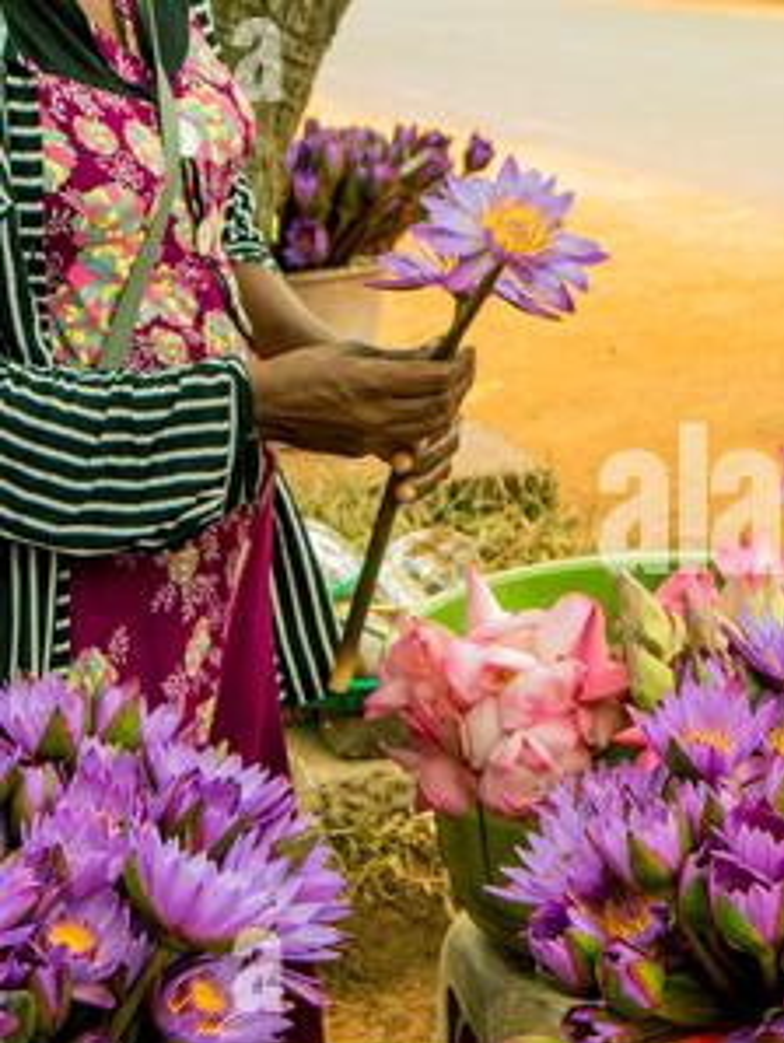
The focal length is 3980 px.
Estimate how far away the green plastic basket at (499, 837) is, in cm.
244.8
